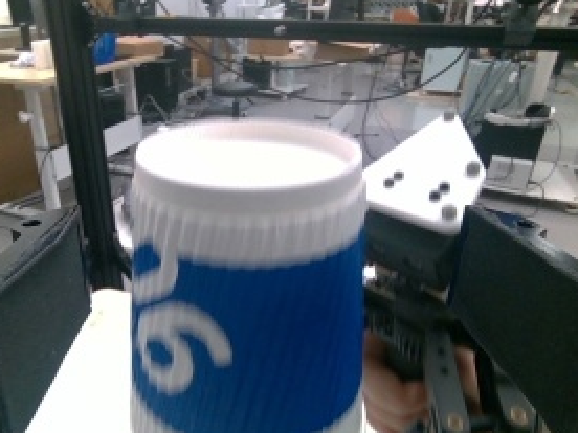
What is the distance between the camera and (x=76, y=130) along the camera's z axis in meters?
1.231

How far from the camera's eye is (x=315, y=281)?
4.01 inches

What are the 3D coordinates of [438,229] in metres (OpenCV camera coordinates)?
(0.055, 0.005, 0.178)

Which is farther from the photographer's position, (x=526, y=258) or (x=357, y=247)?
(x=357, y=247)

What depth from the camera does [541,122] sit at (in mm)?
2591

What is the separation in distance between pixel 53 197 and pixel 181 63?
2.602m

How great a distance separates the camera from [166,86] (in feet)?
13.641

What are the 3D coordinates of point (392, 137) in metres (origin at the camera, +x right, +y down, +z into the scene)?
(0.714, -0.561, 3.350)

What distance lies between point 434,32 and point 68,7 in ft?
2.847

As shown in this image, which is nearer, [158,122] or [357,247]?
[357,247]

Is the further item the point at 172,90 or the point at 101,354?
the point at 172,90

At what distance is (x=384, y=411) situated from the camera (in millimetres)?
248

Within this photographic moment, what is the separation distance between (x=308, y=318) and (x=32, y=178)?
9.003ft

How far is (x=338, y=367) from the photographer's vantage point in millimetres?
114

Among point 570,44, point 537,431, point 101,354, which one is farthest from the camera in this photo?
point 570,44

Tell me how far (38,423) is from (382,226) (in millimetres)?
465

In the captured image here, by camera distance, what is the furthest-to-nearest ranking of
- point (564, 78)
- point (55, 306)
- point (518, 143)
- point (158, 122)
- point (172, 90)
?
point (172, 90) → point (158, 122) → point (564, 78) → point (518, 143) → point (55, 306)

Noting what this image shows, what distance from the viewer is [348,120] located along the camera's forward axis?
10.470ft

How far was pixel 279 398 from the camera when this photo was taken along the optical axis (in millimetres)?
107

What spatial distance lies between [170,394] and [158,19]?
3.715 feet

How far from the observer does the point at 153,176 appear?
96 mm

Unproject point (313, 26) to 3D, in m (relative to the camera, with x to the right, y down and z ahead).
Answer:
(0.047, -0.403, 0.983)

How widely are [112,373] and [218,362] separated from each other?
508mm
